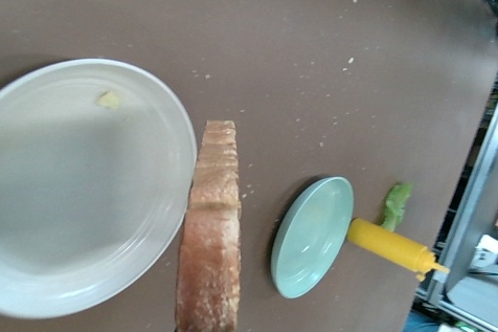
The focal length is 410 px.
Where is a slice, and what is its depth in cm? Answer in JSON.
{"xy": [209, 240], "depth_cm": 11.4}
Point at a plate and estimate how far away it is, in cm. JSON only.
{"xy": [52, 189], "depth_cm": 28.9}
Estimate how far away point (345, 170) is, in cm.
66.7
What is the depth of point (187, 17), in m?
0.340
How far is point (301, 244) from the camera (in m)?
0.624
